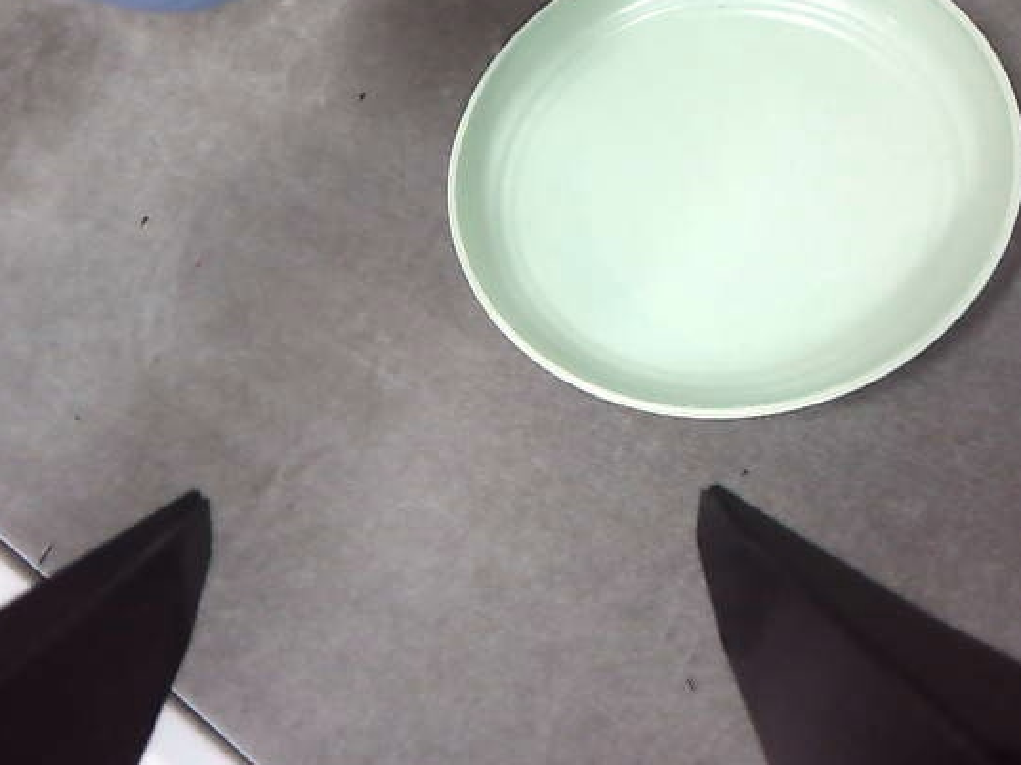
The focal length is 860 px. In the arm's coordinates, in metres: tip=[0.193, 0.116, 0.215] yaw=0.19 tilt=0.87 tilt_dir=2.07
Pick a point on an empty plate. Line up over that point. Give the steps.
Empty plate: pixel (741, 170)
Spot straight below the gripper: (648, 639)
Offset right in the image ≈ 0.053 m
Offset up in the image ≈ 0.168 m
Image right, in the arm's axes = (cos(yaw), sin(yaw)) = (cos(0.19), sin(0.19)) = (0.982, 0.189)
Image up, in the arm's axes = (-sin(yaw), cos(yaw)) = (-0.189, 0.982)
Move = offset right × image right + offset up × image up = 0.053 × (0.982, 0.189) + 0.168 × (-0.189, 0.982) = (0.020, 0.175) m
Goal = tip + move = (0.193, 0.116) + (0.020, 0.175) = (0.213, 0.291) m
Length of the move = √(0.020² + 0.175²) = 0.176 m
Lined up to begin with (within 0.02 m)? 0.176 ≥ 0.02, so no
